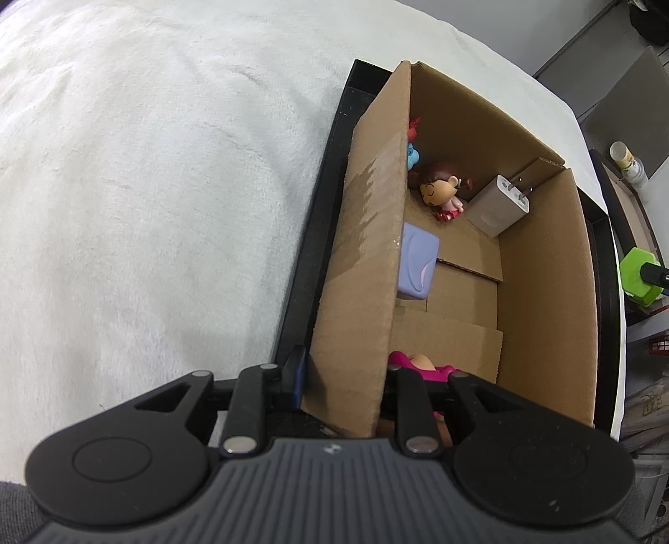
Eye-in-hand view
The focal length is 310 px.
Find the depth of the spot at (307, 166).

Roughly 22.9 cm from the viewpoint.

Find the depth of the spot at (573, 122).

Roughly 46.1 cm from the viewpoint.

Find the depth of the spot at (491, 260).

Roughly 23.8 cm from the viewpoint.

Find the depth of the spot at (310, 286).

Roughly 19.4 cm from the viewpoint.

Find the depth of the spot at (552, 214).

Roughly 19.1 cm from the viewpoint.

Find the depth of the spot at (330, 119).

Roughly 25.0 cm from the viewpoint.

